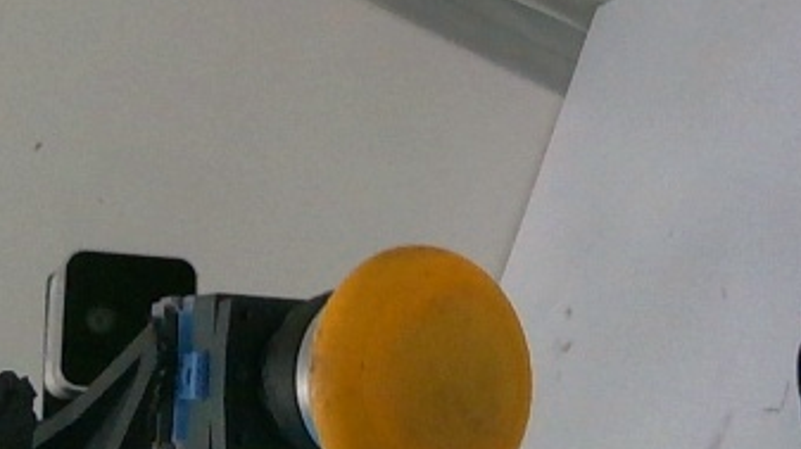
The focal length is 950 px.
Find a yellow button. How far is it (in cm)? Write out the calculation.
Location: (421, 383)
Edges: (309, 412), (527, 353)
Apparent span = sqrt((527 - 309)^2 + (412 - 353)^2) = 226 px
Physical span ≈ 3.1 cm
Depth = focal length * physical span / apparent span = 950 * 3.1 / 226 = 13.0 cm
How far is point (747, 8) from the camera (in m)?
0.636
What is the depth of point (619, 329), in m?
0.636
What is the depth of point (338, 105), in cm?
82.6
